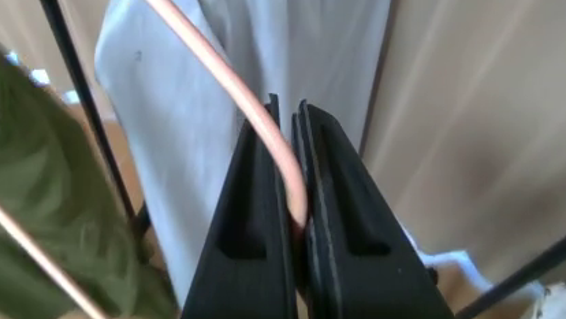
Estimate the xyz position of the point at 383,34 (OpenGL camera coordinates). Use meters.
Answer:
(0.143, 0.179, -0.637)

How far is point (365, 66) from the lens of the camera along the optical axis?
26.55 inches

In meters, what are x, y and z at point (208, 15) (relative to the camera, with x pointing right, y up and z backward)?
(-0.052, 0.099, -0.298)

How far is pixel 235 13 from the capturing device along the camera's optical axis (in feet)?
1.048

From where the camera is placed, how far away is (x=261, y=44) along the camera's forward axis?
1.154ft

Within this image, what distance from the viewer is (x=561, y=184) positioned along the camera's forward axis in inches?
30.83

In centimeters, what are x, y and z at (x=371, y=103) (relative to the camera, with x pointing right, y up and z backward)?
(15.5, 10.0, -79.6)

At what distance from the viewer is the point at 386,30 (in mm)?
629

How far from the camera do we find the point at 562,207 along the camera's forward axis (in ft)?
2.723

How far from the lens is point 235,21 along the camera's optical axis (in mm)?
323

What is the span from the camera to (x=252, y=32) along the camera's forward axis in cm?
34.3

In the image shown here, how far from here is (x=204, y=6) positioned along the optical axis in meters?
0.293
